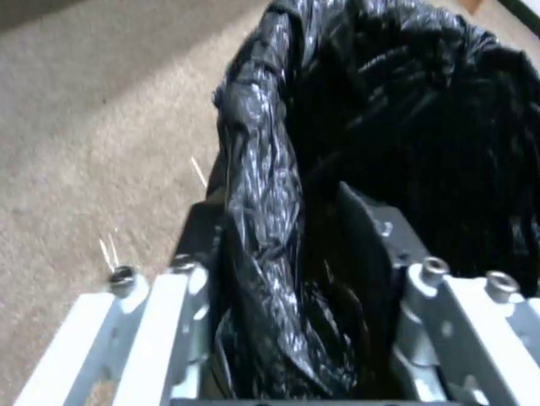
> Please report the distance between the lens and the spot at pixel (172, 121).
43.7 cm
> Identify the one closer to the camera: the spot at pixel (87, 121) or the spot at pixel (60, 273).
The spot at pixel (60, 273)
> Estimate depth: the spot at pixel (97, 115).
38.8 cm
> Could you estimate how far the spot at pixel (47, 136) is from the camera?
34.9 cm
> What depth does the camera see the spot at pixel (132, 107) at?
41.6 cm
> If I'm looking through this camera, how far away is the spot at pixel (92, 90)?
39.8 cm
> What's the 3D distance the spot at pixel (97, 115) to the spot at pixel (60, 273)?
16.6 cm
